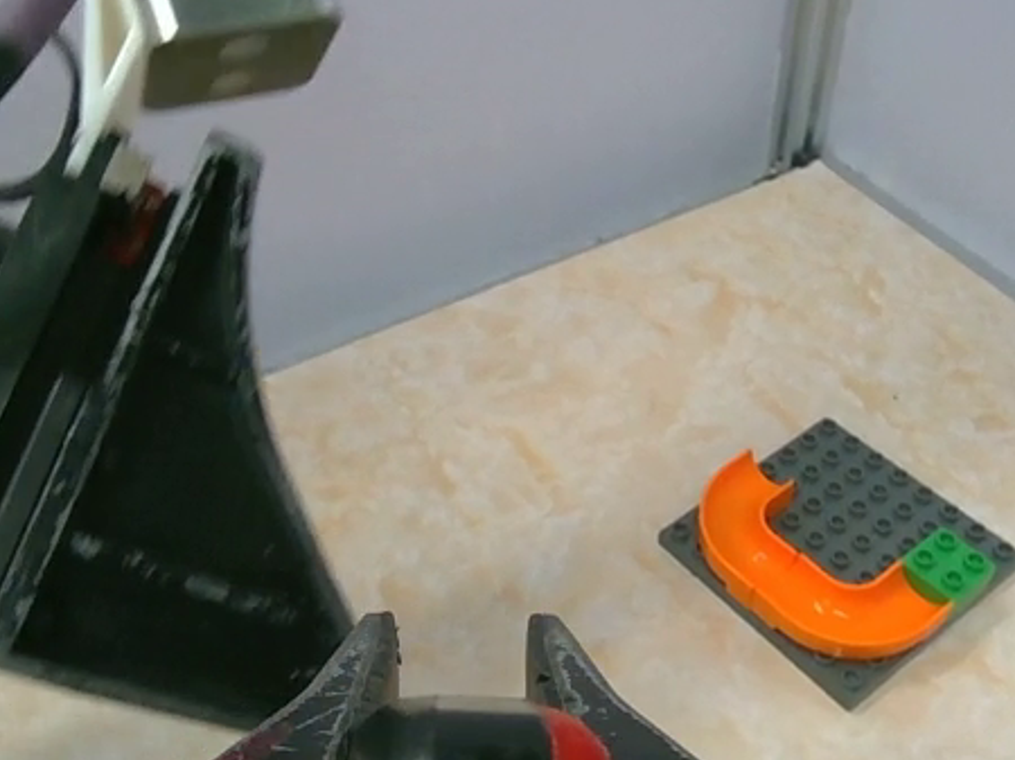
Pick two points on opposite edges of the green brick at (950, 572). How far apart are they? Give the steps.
Actual size ≈ 3.4 cm
Edges: (921, 543), (975, 597)
Apparent size = sqrt((975 - 921)^2 + (597 - 543)^2) = 76 px
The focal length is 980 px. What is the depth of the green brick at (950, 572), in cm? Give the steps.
Distance = focal length * actual size / apparent size = 980 * 3.4 / 76 = 43.8 cm
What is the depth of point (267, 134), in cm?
57.6
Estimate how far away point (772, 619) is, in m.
0.46
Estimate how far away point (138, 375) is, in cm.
17.1
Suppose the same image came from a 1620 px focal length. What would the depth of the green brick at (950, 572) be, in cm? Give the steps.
Distance = focal length * actual size / apparent size = 1620 * 3.4 / 76 = 72.5 cm
